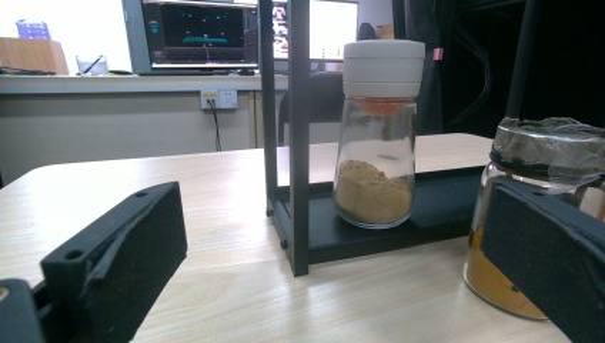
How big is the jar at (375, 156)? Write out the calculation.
Physical size ≈ 16.7 cm
Endpoints: (370, 228), (385, 40)
Size in pixels = √((385 - 370)² + (228 - 40)²) = 189 px
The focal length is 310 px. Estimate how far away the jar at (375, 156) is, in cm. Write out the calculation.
Distance = focal length · physical size / size in pixels = 310 · 16.7 / 189 = 27.4 cm
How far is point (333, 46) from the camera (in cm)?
193.5
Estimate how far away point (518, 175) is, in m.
0.205
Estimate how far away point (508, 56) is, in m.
1.409
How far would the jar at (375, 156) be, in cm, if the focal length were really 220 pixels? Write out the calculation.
Distance = focal length · physical size / size in pixels = 220 · 16.7 / 189 = 19.4 cm
